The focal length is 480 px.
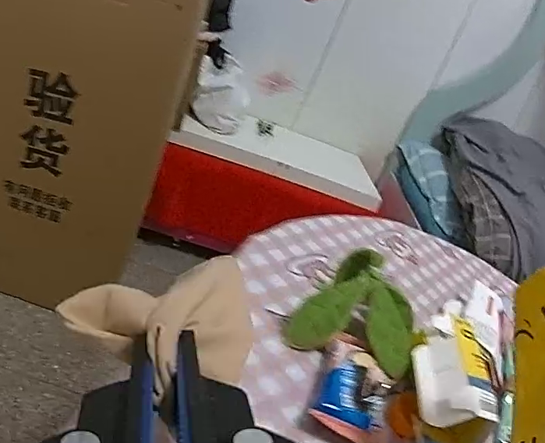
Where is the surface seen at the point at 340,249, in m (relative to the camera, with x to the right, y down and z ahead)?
(0.064, 0.026, 0.450)

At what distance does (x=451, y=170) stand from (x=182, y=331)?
4.957 ft

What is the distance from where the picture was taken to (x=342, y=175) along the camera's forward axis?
58.66 inches

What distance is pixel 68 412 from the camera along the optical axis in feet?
2.935

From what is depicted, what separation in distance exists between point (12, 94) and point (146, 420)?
900mm

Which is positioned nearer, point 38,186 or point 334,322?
point 334,322

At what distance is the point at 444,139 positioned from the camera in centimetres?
159.8

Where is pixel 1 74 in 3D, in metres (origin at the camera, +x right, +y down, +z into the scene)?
(-0.498, -0.286, 0.771)

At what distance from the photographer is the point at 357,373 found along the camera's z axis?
0.952ft

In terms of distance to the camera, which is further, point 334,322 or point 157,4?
point 157,4

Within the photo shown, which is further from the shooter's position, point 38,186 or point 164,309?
point 38,186

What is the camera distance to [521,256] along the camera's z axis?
1.131 metres

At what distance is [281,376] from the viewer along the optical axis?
0.954ft

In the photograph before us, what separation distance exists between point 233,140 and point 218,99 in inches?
5.00

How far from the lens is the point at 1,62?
758 millimetres

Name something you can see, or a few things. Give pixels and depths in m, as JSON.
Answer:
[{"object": "blue packet", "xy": [342, 393], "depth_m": 0.275}, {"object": "red-and-white low cabinet", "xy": [256, 182], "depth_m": 1.351}, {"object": "grey blanket", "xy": [537, 198], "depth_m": 1.245}, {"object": "crumpled tan paper wad", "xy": [155, 311], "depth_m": 0.133}, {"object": "tall cardboard box", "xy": [69, 112], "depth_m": 0.832}]

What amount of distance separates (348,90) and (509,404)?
4.501ft

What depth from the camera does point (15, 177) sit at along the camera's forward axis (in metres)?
0.894
